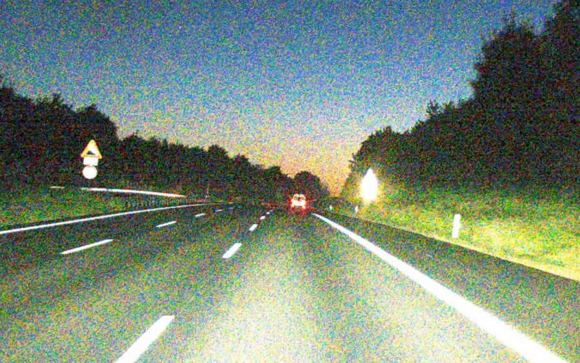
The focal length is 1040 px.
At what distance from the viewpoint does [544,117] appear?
38339 mm

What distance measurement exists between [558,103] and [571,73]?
165cm

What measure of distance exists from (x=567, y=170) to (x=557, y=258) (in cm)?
970

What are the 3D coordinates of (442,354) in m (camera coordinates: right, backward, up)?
(1.48, -10.05, -1.60)

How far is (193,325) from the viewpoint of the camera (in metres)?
11.8

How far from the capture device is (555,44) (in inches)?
1531

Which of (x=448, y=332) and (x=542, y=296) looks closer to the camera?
(x=448, y=332)

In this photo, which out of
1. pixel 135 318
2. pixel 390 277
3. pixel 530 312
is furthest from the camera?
pixel 390 277

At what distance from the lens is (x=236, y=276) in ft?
61.4

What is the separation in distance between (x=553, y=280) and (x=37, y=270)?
935 cm

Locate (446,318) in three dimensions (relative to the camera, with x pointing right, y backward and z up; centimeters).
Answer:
(193, -1274, -161)

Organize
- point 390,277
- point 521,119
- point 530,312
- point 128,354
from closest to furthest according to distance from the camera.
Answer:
point 128,354, point 530,312, point 390,277, point 521,119

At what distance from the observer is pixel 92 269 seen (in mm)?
19578

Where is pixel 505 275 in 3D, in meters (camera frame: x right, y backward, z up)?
(4.09, -19.64, -1.69)

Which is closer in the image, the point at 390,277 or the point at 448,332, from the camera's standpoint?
the point at 448,332

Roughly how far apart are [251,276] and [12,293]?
4884 millimetres

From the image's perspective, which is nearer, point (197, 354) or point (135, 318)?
point (197, 354)

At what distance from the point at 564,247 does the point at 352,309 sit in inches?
462

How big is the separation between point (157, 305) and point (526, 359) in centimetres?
576

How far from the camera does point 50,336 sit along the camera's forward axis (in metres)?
10.9

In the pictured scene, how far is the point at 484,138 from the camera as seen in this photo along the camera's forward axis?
2227 inches

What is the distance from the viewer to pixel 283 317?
12.8 metres

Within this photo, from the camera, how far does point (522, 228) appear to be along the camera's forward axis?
30460 millimetres
